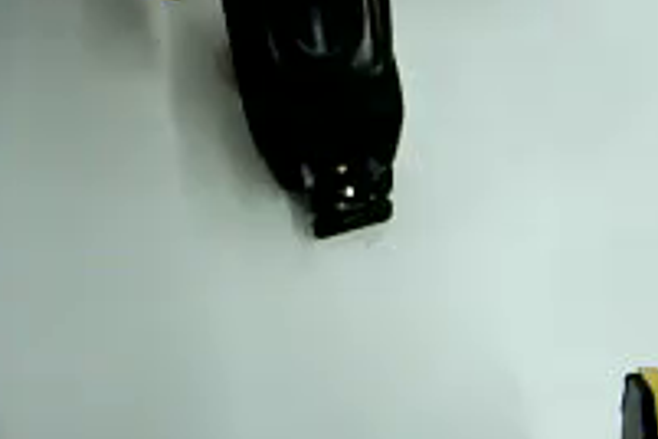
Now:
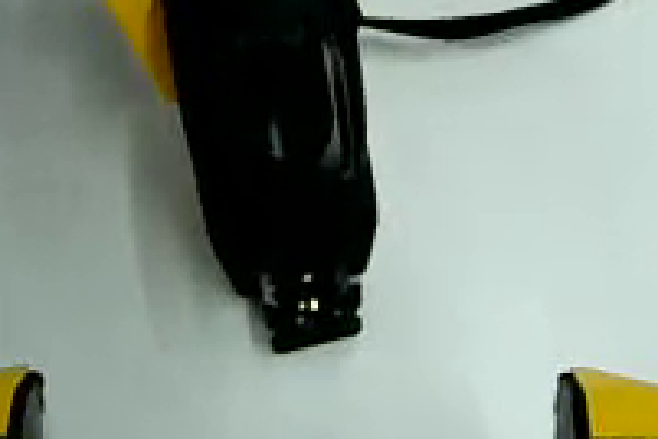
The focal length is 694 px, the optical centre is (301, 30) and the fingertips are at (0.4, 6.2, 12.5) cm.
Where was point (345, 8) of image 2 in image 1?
out of view
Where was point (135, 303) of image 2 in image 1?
[178, 204]
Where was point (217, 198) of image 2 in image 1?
[257, 95]
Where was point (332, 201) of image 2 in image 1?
[363, 97]
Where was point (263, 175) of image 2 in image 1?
[299, 74]
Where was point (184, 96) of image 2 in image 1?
[229, 4]
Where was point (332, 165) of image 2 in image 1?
[363, 64]
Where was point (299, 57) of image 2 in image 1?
out of view
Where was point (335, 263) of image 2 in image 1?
[367, 155]
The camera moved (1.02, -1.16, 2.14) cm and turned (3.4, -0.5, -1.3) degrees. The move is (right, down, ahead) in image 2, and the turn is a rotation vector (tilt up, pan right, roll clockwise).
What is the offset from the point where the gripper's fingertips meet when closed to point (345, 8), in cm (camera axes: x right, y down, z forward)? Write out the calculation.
Match in image 1: out of view, so can't triangulate
Depth ≈ 16.7 cm
Right of the camera = (x - centre x) * depth / focal length = (345 - 301) * 16.7 / 694 = 1.1 cm
Down from the camera = (y - centre y) * depth / focal length = (8 - 30) * 16.7 / 694 = -0.5 cm
From the fingertips = (right, down, depth) - fingertips = (1.1, -0.5, 16.7) - (0.4, 6.2, 12.5) = (0.7, -6.7, 4.2) cm
Would closing now pinch that exact spot? no
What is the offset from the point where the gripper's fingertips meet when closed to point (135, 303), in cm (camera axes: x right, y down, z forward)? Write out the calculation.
Match in image 1: (178, 204)
Lens distortion: too large to triangulate
Depth ≈ 18.5 cm
Right of the camera ≈ -4.8 cm
Down from the camera ≈ 7.8 cm
From the fingertips = (right, down, depth) - fingertips = (-4.8, 7.8, 18.5) - (0.4, 6.2, 12.5) = (-5.2, 1.6, 6.0) cm
Would closing now pinch that exact spot? no
